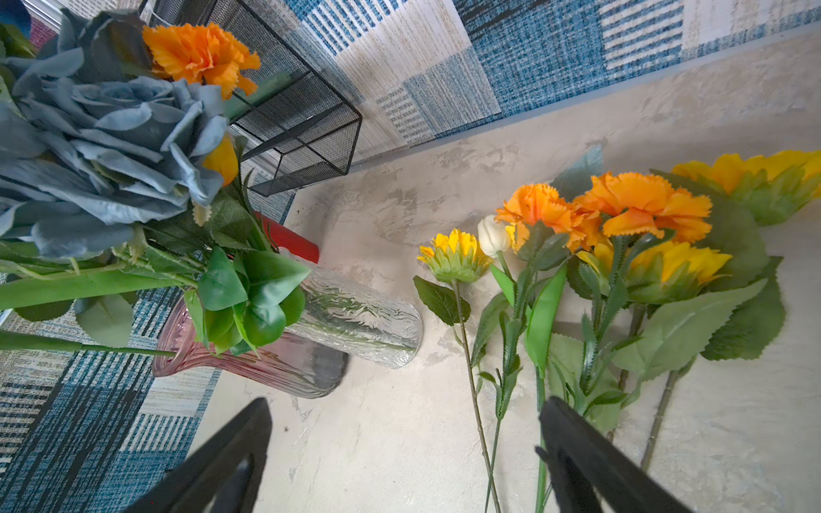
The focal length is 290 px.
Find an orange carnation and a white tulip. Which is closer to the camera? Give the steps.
Orange carnation: pixel (642, 201), depth: about 18.9 cm
White tulip: pixel (494, 239), depth: about 31.5 cm
Comparison: 18.9 < 31.5
Closer to the camera: orange carnation
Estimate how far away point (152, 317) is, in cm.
64.6
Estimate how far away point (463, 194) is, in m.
0.435
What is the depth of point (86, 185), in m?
0.150
